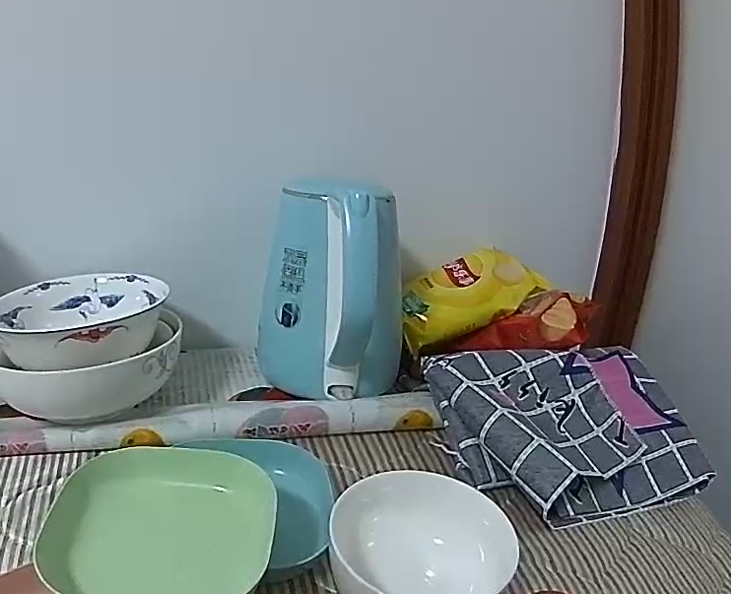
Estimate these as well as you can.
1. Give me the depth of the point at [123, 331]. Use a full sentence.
The point at [123, 331] lies at roughly 18.8 inches from the camera.
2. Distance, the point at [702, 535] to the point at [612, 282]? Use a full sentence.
From the point at [702, 535] to the point at [612, 282] it is 15.6 inches.
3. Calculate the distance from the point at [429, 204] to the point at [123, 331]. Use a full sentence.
The 3D distance between the point at [429, 204] and the point at [123, 331] comes to 15.5 inches.
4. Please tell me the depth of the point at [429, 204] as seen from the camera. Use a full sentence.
The point at [429, 204] has a depth from the camera of 28.4 inches.
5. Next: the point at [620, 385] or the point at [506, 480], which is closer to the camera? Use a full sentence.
Measured from the camera, the closer of the point at [620, 385] and the point at [506, 480] is the point at [506, 480].
